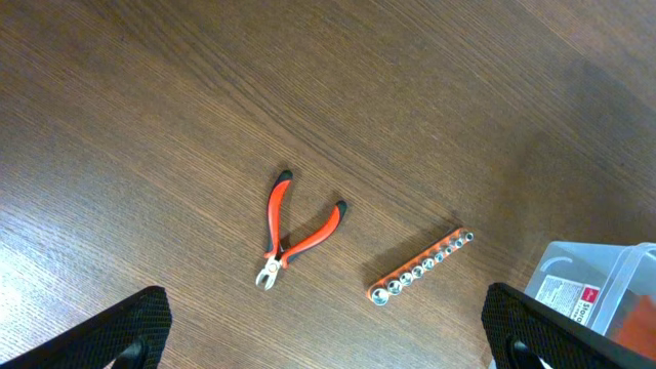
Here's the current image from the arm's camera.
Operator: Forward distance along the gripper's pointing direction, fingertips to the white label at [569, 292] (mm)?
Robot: approx. 157 mm
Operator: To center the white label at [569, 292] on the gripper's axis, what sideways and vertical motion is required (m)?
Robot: right: 0.220 m; down: 0.148 m
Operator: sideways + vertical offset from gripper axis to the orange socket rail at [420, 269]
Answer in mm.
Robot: right: 89 mm; down: 144 mm
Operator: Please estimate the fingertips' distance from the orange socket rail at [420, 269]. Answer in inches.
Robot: approx. 9.9 in
